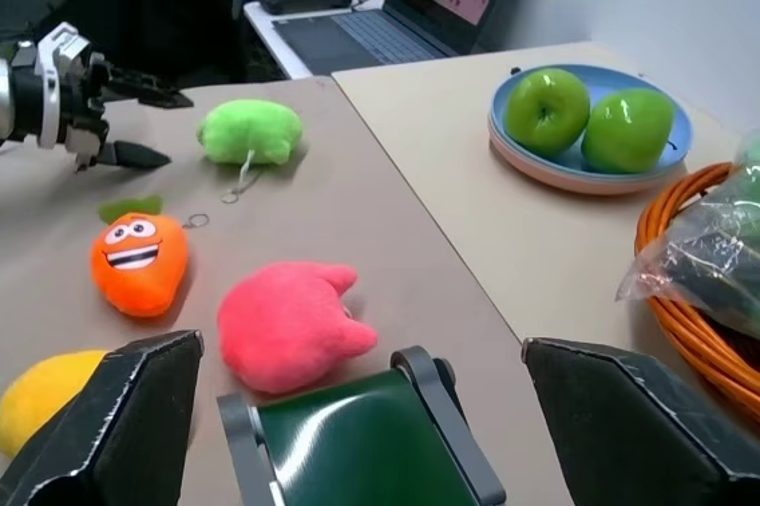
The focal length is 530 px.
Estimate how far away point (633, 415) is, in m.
0.070
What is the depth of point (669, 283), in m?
0.317
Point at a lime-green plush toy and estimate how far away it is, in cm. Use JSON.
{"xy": [258, 130], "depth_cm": 47.5}
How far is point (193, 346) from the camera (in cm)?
9.7
